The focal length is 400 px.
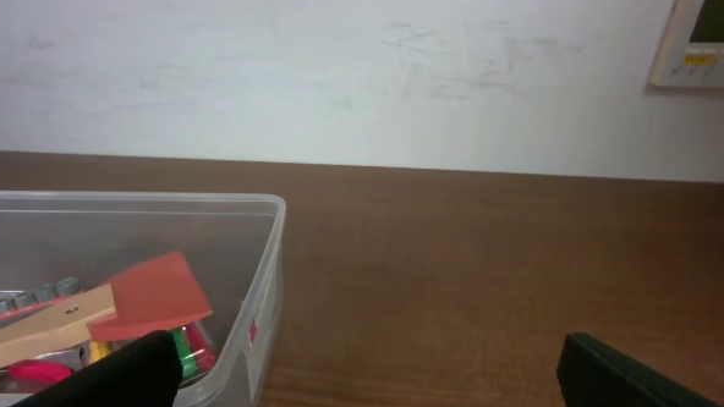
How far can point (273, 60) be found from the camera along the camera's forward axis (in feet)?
1.83

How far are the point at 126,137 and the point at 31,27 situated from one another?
7.46 inches

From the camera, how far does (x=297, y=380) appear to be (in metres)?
0.28

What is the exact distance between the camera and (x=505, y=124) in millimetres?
559

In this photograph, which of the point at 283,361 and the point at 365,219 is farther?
the point at 365,219

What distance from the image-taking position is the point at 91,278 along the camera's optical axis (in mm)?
359

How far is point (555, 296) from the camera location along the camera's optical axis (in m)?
0.36

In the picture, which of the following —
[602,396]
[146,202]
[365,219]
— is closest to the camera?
[602,396]

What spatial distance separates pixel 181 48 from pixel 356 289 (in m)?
0.44

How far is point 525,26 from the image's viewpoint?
0.50m

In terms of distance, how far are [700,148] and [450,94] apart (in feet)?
1.17

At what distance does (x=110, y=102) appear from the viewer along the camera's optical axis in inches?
24.35

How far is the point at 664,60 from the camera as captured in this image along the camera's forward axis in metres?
0.49

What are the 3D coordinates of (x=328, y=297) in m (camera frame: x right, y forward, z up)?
(-0.030, 0.357, -0.085)

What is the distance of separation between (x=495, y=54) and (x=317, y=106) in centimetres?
25.6

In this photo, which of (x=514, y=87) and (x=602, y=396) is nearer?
(x=602, y=396)

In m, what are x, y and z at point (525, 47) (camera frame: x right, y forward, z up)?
(0.212, 0.511, 0.203)

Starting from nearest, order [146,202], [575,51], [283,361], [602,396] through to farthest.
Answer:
[602,396] → [283,361] → [146,202] → [575,51]

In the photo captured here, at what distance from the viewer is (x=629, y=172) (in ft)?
1.87

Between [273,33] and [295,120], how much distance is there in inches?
4.81

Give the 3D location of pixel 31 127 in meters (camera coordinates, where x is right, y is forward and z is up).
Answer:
(-0.544, 0.656, 0.125)

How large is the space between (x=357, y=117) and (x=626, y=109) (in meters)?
0.37

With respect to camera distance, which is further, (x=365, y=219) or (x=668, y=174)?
(x=668, y=174)
